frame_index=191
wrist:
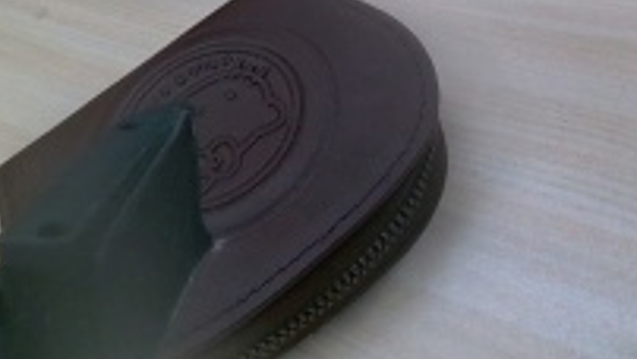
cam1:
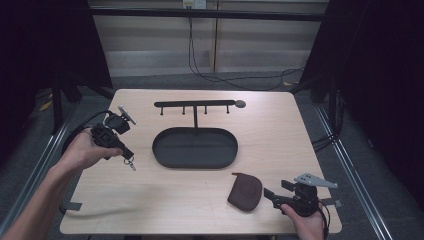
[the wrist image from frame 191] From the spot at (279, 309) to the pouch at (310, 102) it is five centimetres.
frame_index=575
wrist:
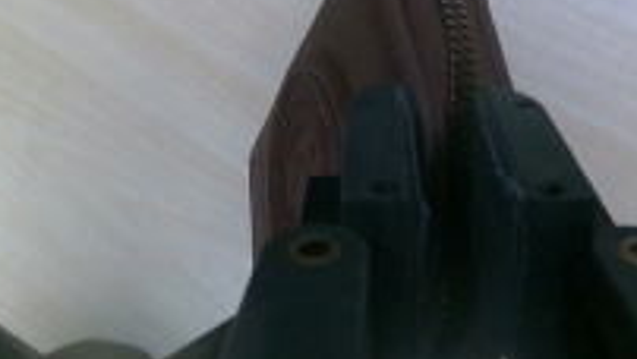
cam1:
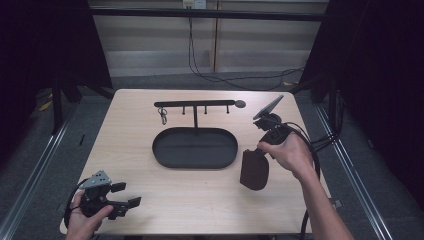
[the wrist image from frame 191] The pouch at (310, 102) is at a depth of sixteen centimetres.
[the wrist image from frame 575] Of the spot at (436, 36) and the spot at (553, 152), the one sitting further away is the spot at (436, 36).
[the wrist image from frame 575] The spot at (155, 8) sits twenty-five centimetres from the camera.
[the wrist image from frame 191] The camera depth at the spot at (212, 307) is fourteen centimetres.
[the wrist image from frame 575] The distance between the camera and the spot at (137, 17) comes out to twenty-six centimetres.
